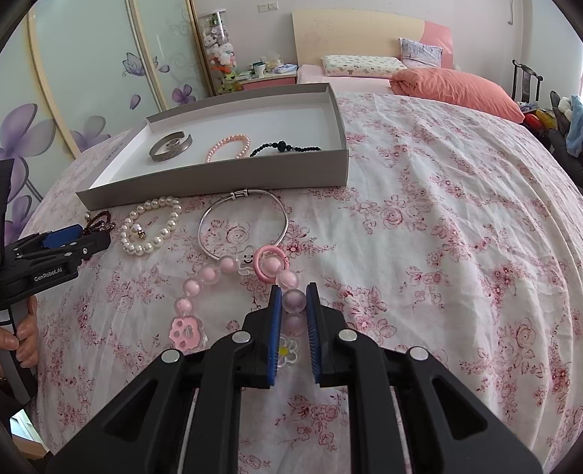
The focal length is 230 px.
[INFO] nearer to lens (the spot at pixel (177, 291) / the spot at pixel (184, 337)): the spot at pixel (184, 337)
[INFO] nearer to lens (the spot at pixel (289, 137) / the spot at pixel (413, 226)): the spot at pixel (413, 226)
[INFO] nearer to lens (the spot at pixel (243, 213) / the spot at pixel (404, 224)): the spot at pixel (404, 224)
[INFO] the spot at pixel (128, 280) depth (from camera): 6 inches
[INFO] direct distance the spot at pixel (413, 226)–the spot at pixel (128, 280): 9 inches
[INFO] Distance (the spot at pixel (184, 337), the spot at pixel (243, 213)): 4 inches
[INFO] real distance the spot at pixel (404, 224) to the spot at pixel (289, 137): 6 inches
